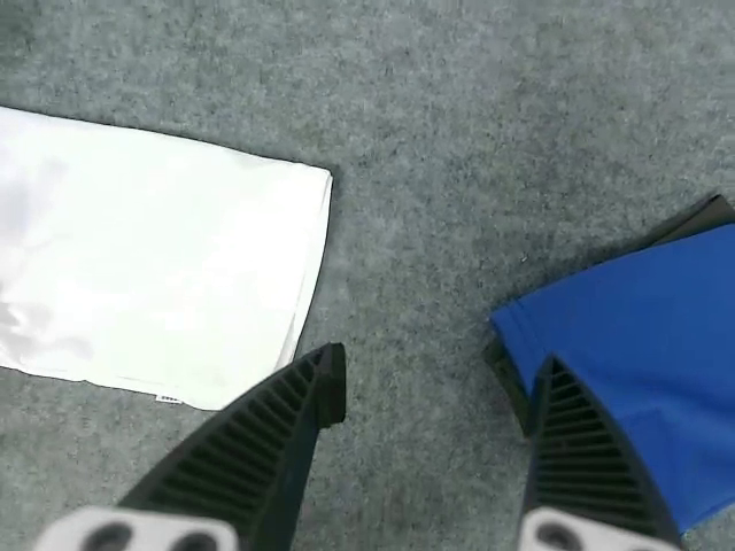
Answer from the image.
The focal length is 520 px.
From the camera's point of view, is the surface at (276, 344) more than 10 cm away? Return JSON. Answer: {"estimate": true}
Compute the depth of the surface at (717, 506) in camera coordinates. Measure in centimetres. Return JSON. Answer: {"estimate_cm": 26.7}
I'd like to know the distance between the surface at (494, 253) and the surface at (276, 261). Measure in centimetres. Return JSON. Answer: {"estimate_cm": 12.8}
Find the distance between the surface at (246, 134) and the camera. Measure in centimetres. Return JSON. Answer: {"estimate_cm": 29.4}
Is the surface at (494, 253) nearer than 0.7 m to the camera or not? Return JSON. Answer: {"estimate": true}
